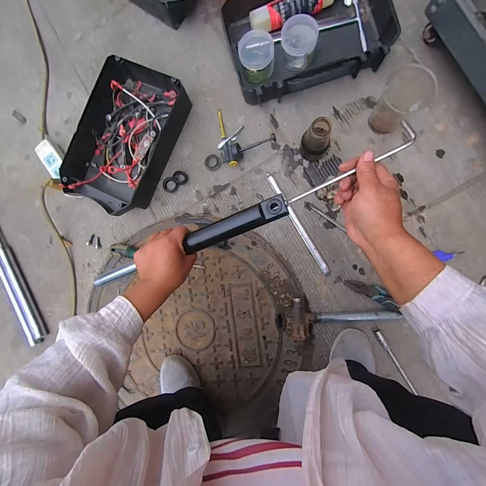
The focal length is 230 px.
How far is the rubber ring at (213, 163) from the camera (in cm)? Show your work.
Opposite edges: (212, 154), (212, 171)
True span ~ 4.5 cm
Span in the image = 171 - 154 = 17 px
Distance = focal length * true span / span in the image = 230 * 4.5 / 17 = 60.9 cm
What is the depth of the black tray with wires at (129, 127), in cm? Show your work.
Opposite edges: (171, 75), (110, 215)
True span ~ 39.3 cm
Span in the image = sqrt((171 - 110)**2 + (215 - 75)**2) = 153 px
Distance = focal length * true span / span in the image = 230 * 39.3 / 153 = 59.1 cm
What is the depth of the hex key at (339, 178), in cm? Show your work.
Opposite edges: (290, 203), (407, 122)
True span ~ 20.1 cm
Span in the image = sqrt((407 - 290)**2 + (203 - 122)**2) = 142 px
Distance = focal length * true span / span in the image = 230 * 20.1 / 142 = 32.6 cm
